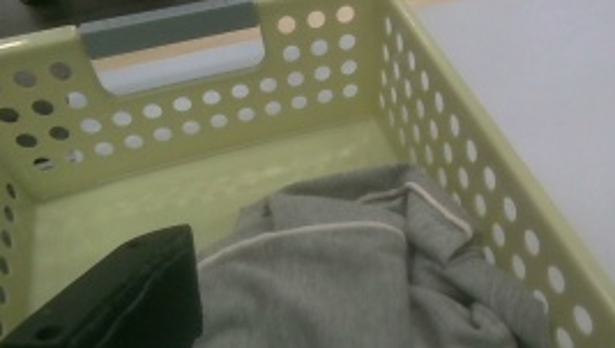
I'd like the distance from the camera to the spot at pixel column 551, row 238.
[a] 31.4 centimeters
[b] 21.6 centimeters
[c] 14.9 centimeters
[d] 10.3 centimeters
c
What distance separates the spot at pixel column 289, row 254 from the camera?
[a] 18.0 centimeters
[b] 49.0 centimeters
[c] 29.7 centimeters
a
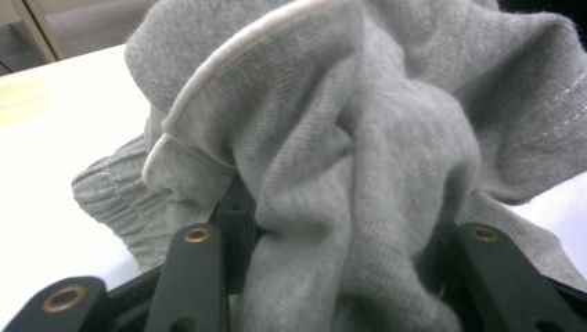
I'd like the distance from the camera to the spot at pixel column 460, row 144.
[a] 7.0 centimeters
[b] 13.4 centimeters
a
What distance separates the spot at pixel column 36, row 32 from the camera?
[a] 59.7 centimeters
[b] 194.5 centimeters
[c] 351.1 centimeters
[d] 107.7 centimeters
d
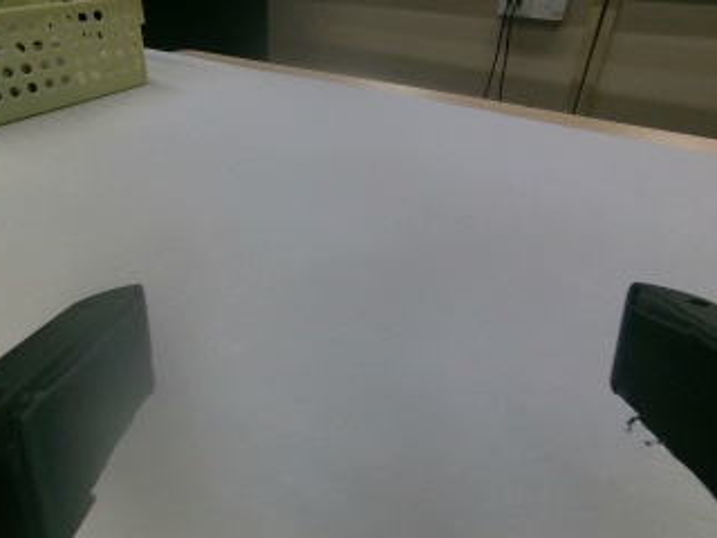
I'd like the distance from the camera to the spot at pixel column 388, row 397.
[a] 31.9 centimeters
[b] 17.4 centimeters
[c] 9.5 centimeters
b
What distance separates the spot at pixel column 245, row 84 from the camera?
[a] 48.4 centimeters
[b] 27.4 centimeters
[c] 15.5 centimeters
a
